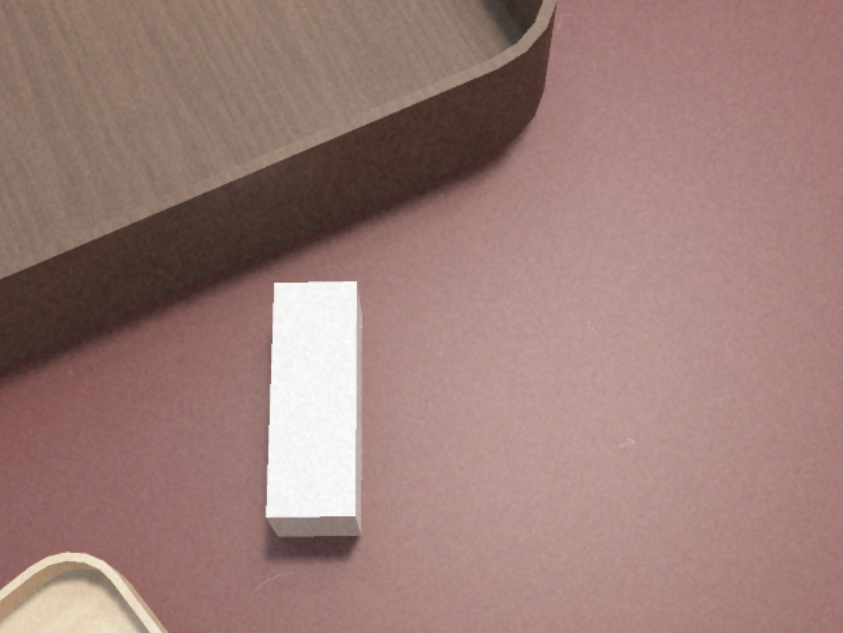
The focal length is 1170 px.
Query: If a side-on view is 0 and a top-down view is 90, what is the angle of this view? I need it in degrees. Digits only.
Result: 67
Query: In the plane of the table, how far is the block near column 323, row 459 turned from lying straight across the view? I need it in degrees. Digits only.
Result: 89
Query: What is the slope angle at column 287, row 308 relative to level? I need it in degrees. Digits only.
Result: 0
